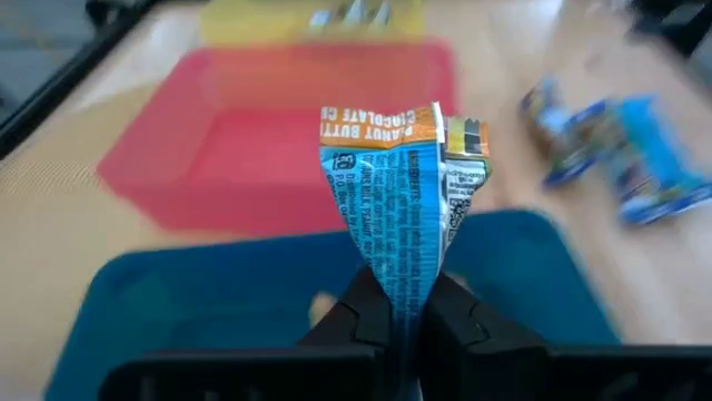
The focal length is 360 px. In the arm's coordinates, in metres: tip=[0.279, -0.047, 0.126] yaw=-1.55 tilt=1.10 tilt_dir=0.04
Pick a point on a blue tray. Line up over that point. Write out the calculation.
Blue tray: at (167, 301)
Going straight down, the gripper lands at: (392, 266)
Gap right in the image ≈ -0.135 m
Gap up in the image ≈ 0.048 m (as if seen from straight overhead; perspective puts the point's pixel below the landing spot)
Image right, in the arm's axes = (cos(yaw), sin(yaw)) = (cos(-1.55), sin(-1.55)) = (0.021, -1.000)
Image up, in the arm's axes = (-sin(yaw), cos(yaw)) = (1.000, 0.021)
Move = gap right · image right + gap up · image up = -0.135 · (0.021, -1.000) + 0.048 · (1.000, 0.021) = (0.045, 0.136) m
New position = tip + move = (0.279, -0.047) + (0.045, 0.136) = (0.324, 0.089) m
Length of the move = √(0.045² + 0.136²) = 0.143 m
Already lined up (within 0.02 m)? 0.143 ≥ 0.02, so no
